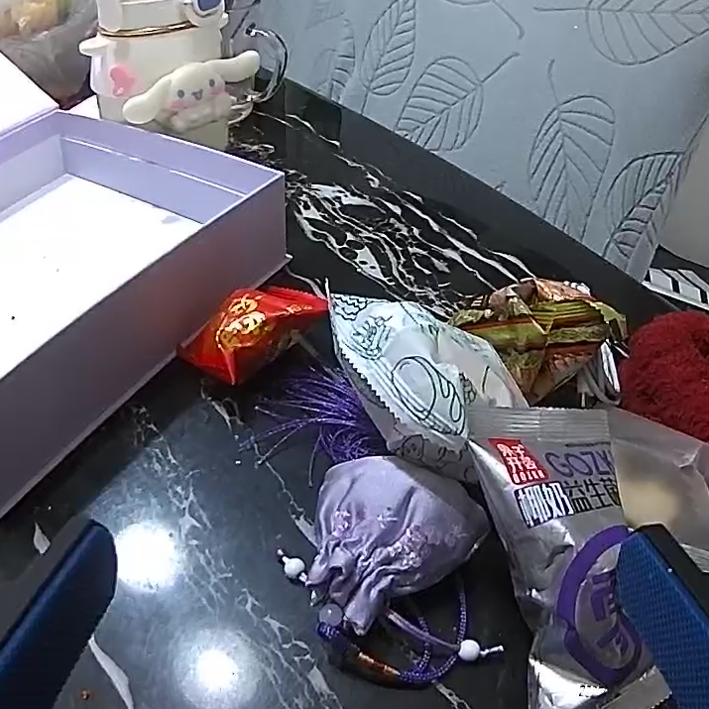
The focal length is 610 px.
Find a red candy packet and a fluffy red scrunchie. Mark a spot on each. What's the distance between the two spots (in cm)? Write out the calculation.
Red candy packet: pixel (251, 327), depth ≈ 27.0 cm
Fluffy red scrunchie: pixel (686, 372), depth ≈ 24.2 cm
Difference in the image plane ≈ 19.4 cm
Depth difference = 27.0 - 24.2 = 2.8 cm
Straight-line distance = √(difference in the image plane² + depth difference²) = √(19.4² + 2.8²) = 19.6 cm
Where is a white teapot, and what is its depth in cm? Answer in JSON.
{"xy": [163, 67], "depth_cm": 34.7}
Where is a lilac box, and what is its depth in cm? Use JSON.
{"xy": [8, 256], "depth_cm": 34.6}
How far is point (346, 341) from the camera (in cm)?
22.2
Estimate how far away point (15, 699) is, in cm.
6.4
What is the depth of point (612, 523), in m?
0.177
